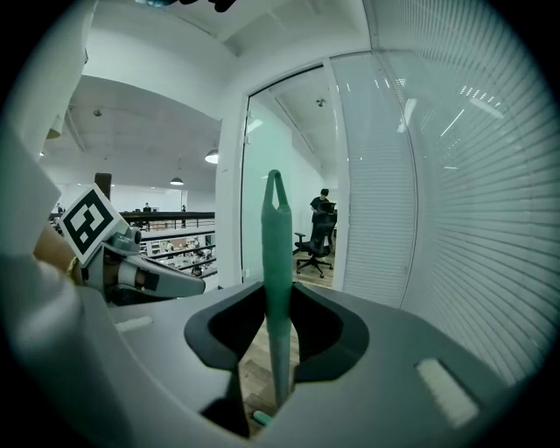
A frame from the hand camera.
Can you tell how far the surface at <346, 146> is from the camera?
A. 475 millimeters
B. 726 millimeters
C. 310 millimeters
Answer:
B. 726 millimeters
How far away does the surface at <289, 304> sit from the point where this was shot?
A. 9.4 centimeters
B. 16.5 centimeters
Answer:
A. 9.4 centimeters
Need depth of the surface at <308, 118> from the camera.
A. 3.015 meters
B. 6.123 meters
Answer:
A. 3.015 meters
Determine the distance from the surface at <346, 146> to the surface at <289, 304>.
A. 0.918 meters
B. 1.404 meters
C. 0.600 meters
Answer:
A. 0.918 meters
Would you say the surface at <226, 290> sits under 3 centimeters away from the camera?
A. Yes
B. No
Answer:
B. No
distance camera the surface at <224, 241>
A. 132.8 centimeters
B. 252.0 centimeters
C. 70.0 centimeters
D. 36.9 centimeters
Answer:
A. 132.8 centimeters
